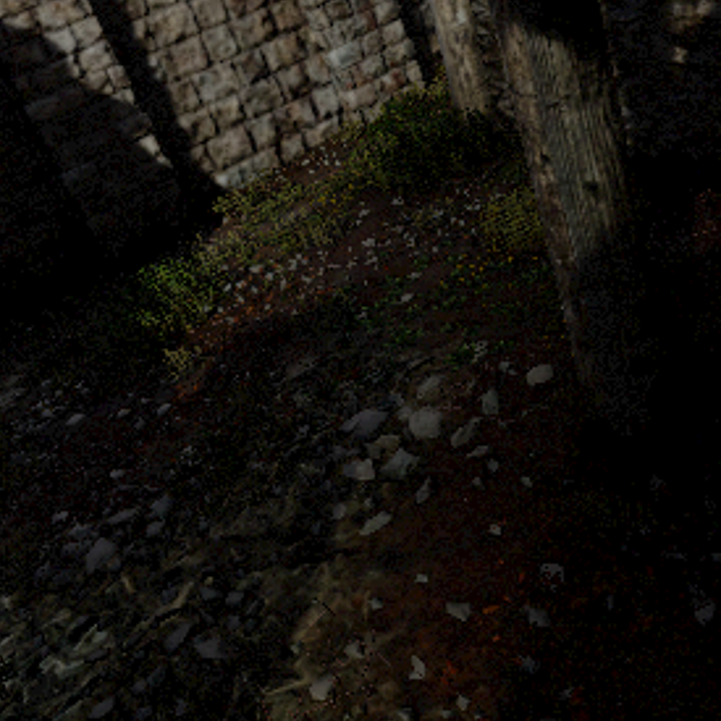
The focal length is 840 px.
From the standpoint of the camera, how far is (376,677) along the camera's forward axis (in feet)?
12.6

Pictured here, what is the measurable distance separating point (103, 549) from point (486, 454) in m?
2.40

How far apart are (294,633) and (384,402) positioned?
5.76 feet

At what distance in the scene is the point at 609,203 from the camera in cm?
364

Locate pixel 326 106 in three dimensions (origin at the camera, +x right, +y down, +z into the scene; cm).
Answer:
(-52, -388, 1226)

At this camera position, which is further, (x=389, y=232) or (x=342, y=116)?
(x=342, y=116)

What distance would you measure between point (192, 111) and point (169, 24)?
1.22 metres

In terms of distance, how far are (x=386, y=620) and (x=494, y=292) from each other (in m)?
2.85

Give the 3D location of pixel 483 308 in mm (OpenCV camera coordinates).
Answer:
(870, -413, 6133)

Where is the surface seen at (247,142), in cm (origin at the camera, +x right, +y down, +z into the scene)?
(-165, -318, 1177)

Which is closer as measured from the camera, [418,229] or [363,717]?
[363,717]

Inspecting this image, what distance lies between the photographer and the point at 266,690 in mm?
3999

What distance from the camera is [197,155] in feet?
37.5

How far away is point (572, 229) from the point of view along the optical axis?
3.75m

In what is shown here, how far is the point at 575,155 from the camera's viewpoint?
3.53 meters

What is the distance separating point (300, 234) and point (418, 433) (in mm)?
3854

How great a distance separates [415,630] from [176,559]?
66.0 inches

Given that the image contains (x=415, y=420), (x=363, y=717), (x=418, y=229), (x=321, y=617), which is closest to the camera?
(x=363, y=717)

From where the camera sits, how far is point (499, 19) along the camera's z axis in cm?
338

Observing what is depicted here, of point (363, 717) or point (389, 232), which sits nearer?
point (363, 717)

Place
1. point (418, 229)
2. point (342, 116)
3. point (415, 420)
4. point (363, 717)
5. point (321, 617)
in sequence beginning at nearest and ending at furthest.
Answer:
1. point (363, 717)
2. point (321, 617)
3. point (415, 420)
4. point (418, 229)
5. point (342, 116)

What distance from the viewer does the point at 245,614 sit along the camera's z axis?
445 cm

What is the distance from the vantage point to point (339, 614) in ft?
13.8
